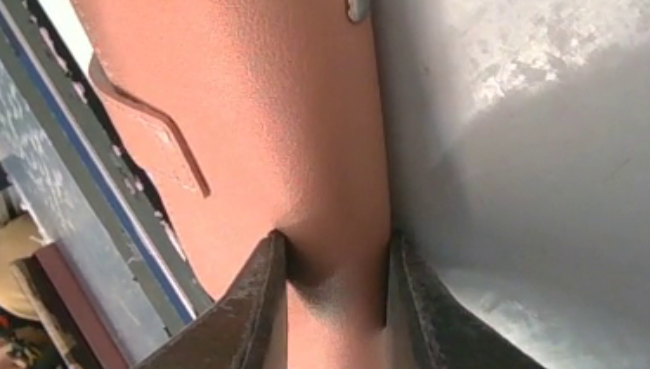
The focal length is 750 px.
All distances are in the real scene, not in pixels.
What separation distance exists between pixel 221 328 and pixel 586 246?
53 millimetres

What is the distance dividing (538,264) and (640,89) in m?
0.04

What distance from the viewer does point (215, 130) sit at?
134 millimetres

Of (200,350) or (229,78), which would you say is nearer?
(200,350)

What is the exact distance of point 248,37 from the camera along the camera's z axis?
0.363ft

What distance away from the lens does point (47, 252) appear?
28.53 inches

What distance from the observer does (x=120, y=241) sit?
0.40m

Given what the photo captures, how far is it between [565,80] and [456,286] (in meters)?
0.06

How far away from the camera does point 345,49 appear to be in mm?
114

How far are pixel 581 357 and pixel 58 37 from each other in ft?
0.85

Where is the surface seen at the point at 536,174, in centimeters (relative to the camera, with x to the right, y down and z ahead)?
(3.1, -0.2, 10.8)

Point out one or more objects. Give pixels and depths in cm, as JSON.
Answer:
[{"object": "card holder", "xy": [234, 82], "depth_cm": 11.8}]

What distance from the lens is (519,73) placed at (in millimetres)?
100

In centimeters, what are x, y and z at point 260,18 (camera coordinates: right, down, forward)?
(-0.9, -2.4, 10.8)

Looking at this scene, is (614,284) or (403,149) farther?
(403,149)

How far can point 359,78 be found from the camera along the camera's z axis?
119mm

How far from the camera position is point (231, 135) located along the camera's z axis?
13.0 cm
